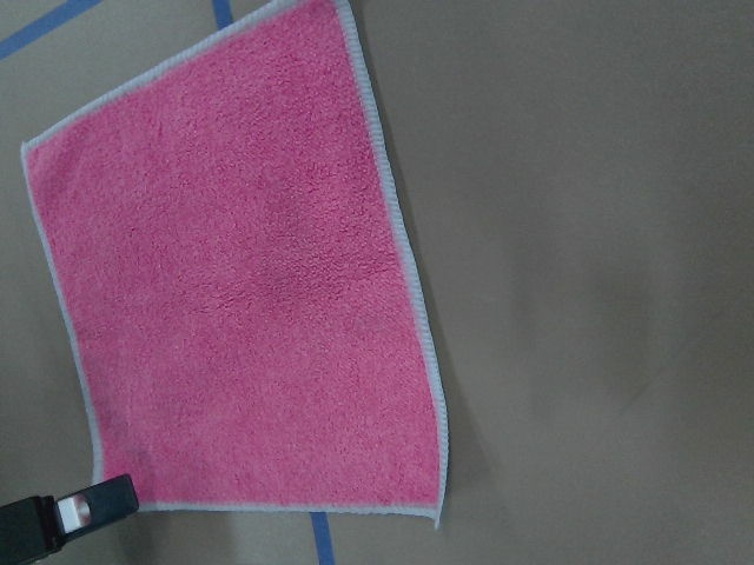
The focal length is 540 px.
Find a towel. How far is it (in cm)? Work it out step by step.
Location: (216, 208)
Edges: (182, 53), (284, 509)
Span in pixels = √((284 - 182)² + (509 - 53)²) = 467 px
Real span ≈ 24.4 cm
Depth = focal length · real span / span in pixels = 540 · 24.4 / 467 = 28.2 cm
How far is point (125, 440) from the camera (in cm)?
34.0
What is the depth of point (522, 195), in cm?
21.5
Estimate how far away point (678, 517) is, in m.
0.207
